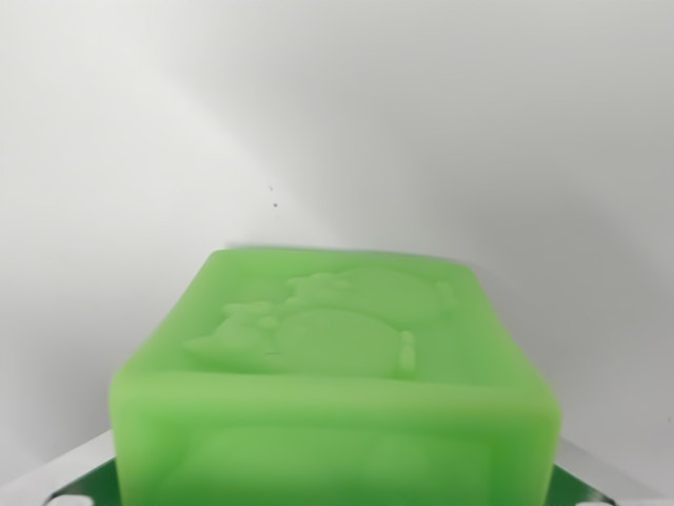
farther target (point (343,441), point (470,32))	point (470,32)
point (437,424) z-depth	71 mm
point (312,249) camera range	117 mm
3D distance between point (582,17) and point (106,142)	97 mm
